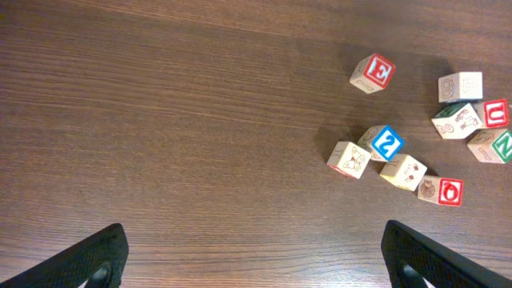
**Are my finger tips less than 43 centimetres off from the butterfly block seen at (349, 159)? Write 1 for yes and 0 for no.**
1

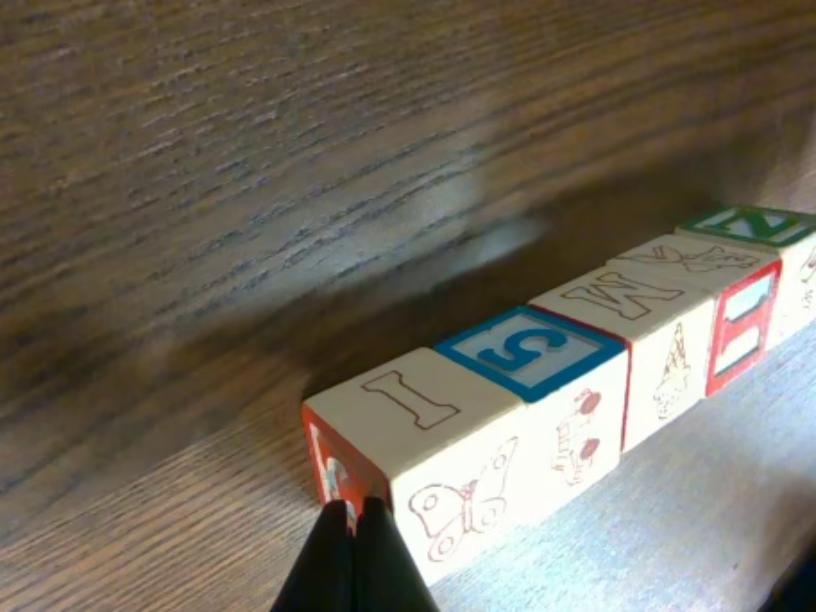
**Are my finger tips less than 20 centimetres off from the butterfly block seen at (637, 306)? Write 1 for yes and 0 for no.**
1

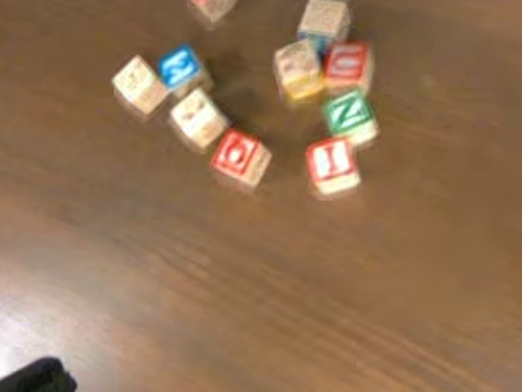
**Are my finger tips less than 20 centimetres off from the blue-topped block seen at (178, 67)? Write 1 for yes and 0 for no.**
0

